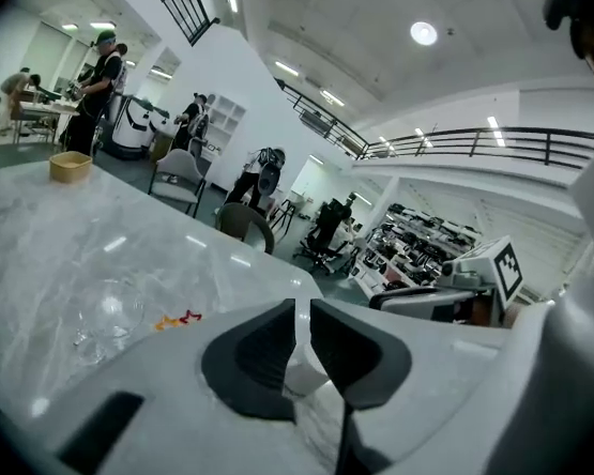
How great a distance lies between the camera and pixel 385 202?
3.205m

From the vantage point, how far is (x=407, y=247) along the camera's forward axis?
2.475 meters

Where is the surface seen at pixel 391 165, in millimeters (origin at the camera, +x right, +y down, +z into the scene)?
(2347, -1760, 3400)

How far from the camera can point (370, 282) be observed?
365.4 centimetres

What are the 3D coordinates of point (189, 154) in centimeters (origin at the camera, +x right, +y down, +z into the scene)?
(-113.4, -84.2, 138.4)

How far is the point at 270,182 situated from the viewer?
216.0 centimetres

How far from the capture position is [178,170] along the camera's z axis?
4.424 ft

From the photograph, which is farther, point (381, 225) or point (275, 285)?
point (381, 225)

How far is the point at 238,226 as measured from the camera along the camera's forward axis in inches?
49.93

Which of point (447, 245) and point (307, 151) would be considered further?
point (307, 151)

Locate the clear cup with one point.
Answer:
[104, 323]

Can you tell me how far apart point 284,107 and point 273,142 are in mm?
876

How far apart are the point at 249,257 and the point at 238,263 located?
74 mm

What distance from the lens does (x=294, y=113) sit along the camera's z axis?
3.073 m

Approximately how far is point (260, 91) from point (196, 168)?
2.744 meters

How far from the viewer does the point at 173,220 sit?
47.7 centimetres

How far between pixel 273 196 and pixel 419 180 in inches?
122.37

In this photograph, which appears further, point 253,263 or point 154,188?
point 154,188
